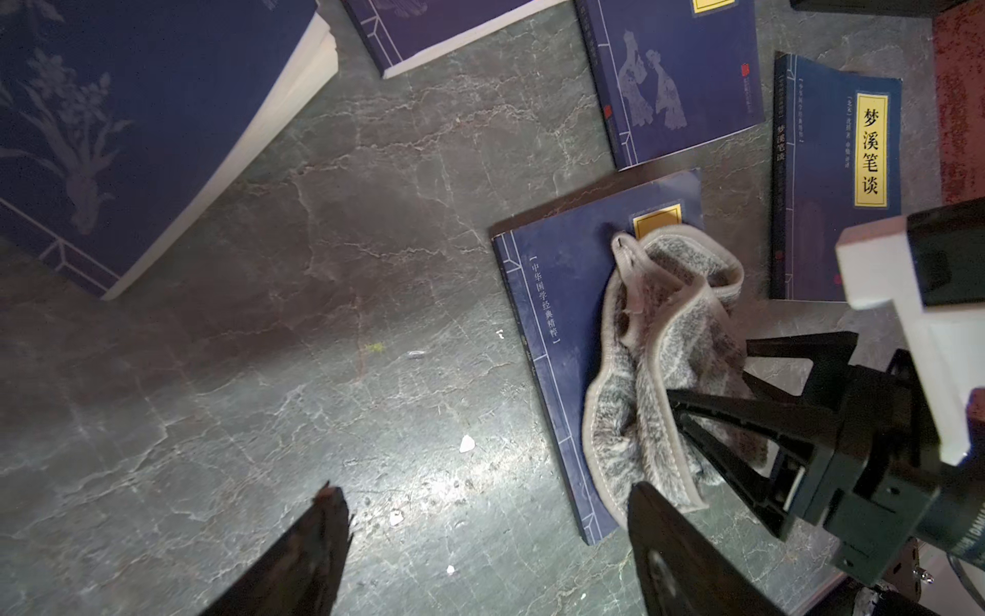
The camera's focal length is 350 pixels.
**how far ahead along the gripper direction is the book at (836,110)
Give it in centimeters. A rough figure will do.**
27 cm or so.

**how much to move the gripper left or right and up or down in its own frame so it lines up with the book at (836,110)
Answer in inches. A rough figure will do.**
Move 12 in to the right and 4 in up.

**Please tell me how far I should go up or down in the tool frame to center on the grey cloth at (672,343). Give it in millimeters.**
Shift 24 mm down.

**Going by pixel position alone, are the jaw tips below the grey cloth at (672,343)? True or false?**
True.

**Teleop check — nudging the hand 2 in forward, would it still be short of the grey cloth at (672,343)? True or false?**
true

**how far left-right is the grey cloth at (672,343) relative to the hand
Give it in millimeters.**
From here, 110 mm to the right.

